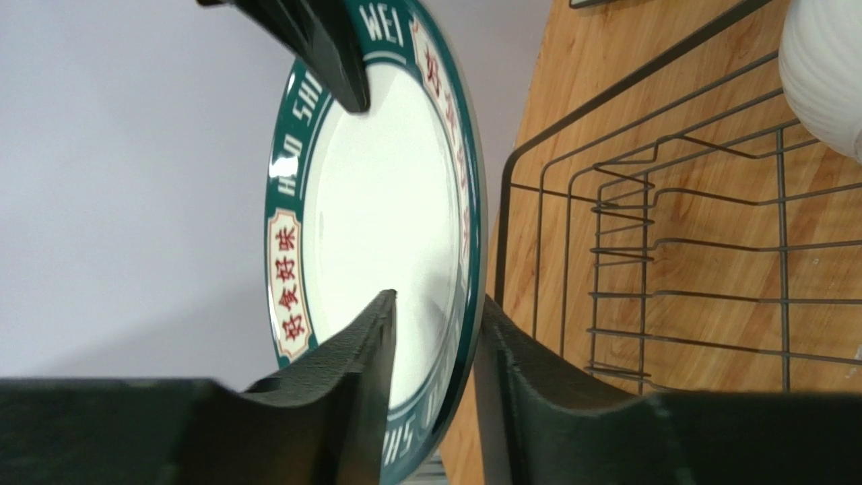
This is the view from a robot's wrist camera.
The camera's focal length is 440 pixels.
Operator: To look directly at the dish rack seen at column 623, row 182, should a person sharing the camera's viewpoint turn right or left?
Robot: Right.
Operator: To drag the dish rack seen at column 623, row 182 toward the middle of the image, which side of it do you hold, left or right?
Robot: Left.
